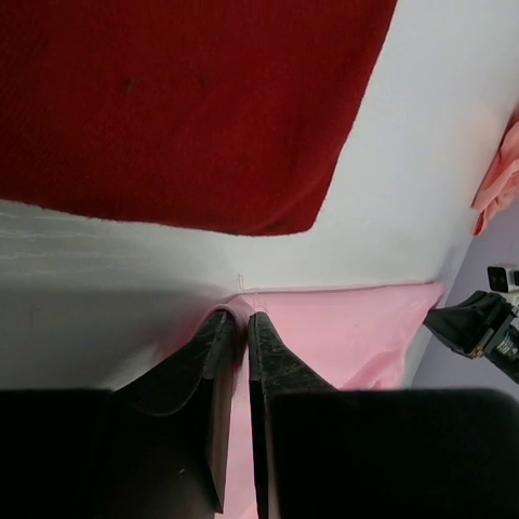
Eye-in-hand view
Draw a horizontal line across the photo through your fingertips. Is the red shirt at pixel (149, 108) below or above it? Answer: The red shirt at pixel (149, 108) appears above the fingertips in the photo.
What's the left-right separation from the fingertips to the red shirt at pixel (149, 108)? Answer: Looks like 1.2cm left.
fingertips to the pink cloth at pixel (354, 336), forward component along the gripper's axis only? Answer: Approximately 8.7cm.
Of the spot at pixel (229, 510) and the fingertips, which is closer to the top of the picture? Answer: The fingertips are nearer the top of the picture than the spot at pixel (229, 510).
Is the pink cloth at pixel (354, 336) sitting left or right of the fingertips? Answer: I'm going with right.
